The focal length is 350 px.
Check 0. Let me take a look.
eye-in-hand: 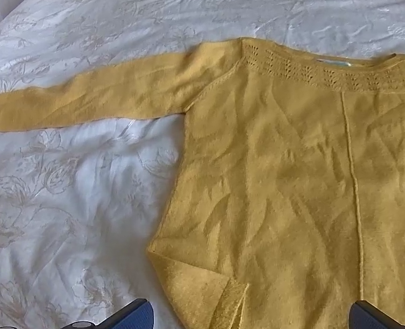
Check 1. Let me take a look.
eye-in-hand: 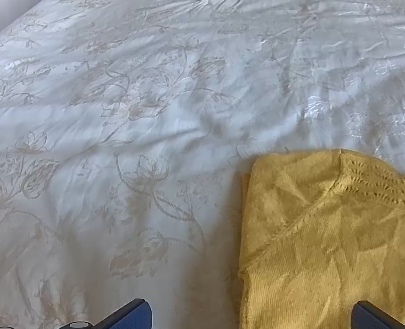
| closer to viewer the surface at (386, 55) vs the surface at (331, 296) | the surface at (331, 296) |
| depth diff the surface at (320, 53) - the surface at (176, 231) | 7 inches |
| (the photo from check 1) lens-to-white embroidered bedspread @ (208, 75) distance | 18 inches |
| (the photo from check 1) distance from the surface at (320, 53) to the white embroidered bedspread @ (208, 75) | 7 inches |
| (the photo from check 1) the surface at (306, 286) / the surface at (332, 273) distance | 1 inch |
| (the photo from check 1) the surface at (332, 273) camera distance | 9 inches |
